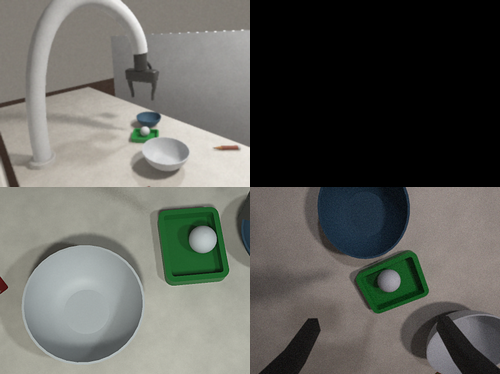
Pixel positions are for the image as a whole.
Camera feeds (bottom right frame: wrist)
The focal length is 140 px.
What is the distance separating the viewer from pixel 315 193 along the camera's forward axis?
211mm

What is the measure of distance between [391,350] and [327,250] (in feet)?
0.88

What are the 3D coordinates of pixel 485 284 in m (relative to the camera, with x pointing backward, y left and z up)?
(-0.267, -0.212, -0.007)

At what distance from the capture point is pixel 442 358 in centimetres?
30.4

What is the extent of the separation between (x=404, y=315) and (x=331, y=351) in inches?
7.86

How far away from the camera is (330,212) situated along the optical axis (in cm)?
19.9

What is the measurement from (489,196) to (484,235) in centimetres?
5.8

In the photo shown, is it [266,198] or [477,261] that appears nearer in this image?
[266,198]

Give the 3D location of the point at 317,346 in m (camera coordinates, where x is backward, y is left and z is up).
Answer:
(-0.333, 0.137, -0.158)

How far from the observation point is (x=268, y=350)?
339mm

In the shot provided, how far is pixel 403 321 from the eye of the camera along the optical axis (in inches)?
11.91

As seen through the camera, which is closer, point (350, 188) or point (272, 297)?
point (350, 188)

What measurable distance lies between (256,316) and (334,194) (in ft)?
0.98

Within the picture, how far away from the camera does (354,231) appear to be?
22.7 cm

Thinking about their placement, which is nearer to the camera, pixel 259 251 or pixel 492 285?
pixel 259 251

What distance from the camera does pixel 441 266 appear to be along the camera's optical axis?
254 mm

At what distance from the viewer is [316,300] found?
0.28 meters
